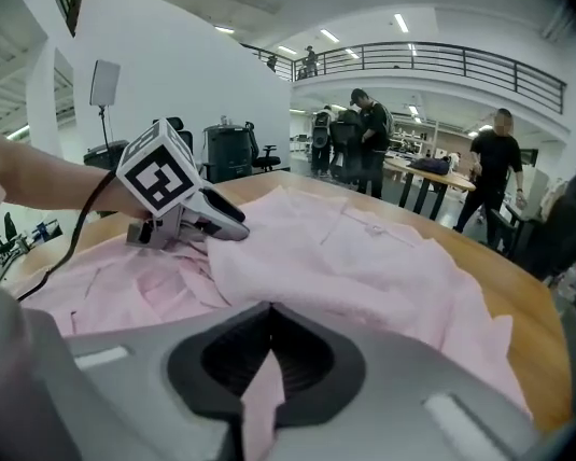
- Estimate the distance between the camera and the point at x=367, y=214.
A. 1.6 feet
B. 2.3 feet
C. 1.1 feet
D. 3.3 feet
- C.
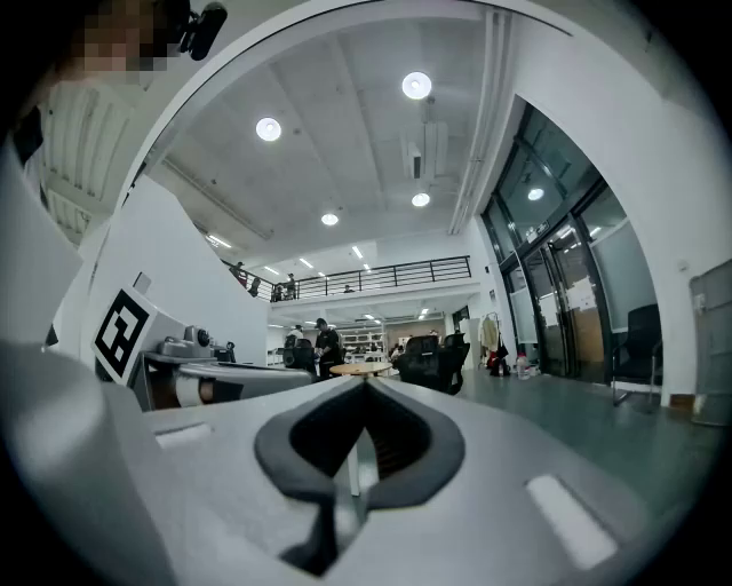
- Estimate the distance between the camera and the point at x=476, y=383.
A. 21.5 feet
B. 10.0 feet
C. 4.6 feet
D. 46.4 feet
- B.
